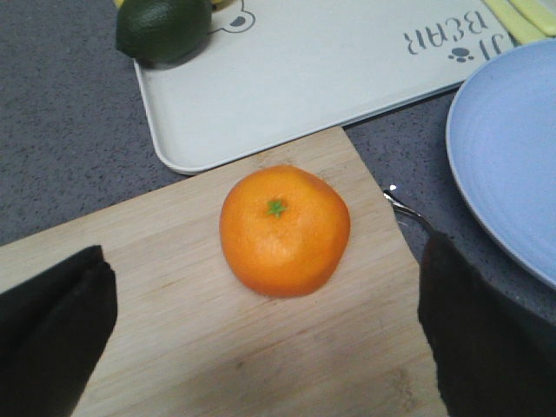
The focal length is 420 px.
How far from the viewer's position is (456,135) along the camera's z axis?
301mm

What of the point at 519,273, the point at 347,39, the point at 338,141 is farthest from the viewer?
the point at 347,39

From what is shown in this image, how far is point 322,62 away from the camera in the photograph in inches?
14.89

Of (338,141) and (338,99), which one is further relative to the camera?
(338,99)

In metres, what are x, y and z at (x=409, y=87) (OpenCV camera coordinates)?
(0.108, -0.084, 0.352)

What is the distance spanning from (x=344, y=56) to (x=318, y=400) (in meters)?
0.279

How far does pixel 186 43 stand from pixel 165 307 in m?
0.229

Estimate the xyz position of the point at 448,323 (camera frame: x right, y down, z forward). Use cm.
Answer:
(3.5, 2.8, 8.8)

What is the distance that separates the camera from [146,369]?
238 millimetres

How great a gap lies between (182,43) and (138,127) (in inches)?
3.23

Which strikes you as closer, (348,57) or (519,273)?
(519,273)

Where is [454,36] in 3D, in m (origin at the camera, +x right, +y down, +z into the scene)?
(0.157, -0.136, 0.382)

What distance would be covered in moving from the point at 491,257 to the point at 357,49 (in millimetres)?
211

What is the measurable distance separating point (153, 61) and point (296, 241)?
0.243 metres

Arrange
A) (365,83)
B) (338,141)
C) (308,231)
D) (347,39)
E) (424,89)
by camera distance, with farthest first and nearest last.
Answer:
(347,39) → (365,83) → (424,89) → (338,141) → (308,231)

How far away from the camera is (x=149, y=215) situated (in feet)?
0.955

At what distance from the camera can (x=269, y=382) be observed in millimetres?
229

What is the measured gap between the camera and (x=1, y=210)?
32.4 centimetres

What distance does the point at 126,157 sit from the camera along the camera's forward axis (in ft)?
1.120

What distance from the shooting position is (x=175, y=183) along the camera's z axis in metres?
0.303

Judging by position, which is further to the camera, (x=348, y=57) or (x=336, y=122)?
(x=348, y=57)

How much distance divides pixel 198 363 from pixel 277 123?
0.617 ft

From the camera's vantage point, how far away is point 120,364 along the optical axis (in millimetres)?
241
